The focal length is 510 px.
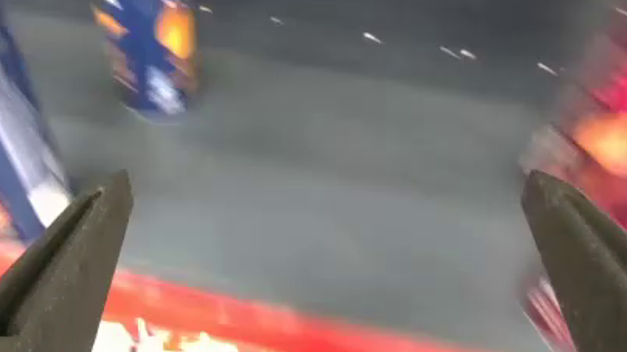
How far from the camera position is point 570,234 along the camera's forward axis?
108mm

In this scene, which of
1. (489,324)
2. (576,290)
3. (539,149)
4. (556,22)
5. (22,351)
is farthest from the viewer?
(556,22)

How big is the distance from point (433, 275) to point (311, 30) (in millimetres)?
298

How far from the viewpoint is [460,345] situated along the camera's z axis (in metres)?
0.343

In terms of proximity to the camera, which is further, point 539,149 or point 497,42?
point 497,42

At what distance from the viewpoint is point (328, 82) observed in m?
0.541

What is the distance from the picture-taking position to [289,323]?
0.347 meters

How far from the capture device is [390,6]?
522mm

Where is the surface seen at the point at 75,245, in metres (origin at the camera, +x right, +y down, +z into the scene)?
(-0.045, 0.013, 0.094)

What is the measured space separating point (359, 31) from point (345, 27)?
0.015 meters

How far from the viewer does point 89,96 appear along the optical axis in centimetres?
49.0

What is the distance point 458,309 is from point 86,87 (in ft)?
1.306

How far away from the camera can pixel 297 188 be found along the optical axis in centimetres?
42.8

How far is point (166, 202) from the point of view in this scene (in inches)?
15.87

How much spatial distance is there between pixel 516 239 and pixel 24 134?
358 mm

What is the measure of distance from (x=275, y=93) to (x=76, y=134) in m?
0.191

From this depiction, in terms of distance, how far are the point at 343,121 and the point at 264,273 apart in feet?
0.630

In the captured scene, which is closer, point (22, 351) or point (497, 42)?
point (22, 351)

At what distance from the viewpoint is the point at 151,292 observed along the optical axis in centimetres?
35.3

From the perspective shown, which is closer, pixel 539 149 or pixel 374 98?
pixel 539 149

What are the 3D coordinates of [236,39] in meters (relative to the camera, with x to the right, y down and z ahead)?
(-0.083, -0.147, 0.564)

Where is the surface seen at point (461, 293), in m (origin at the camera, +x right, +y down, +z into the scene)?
(0.107, 0.086, 0.372)

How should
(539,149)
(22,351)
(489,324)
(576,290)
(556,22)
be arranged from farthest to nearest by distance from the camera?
(556,22)
(539,149)
(489,324)
(576,290)
(22,351)
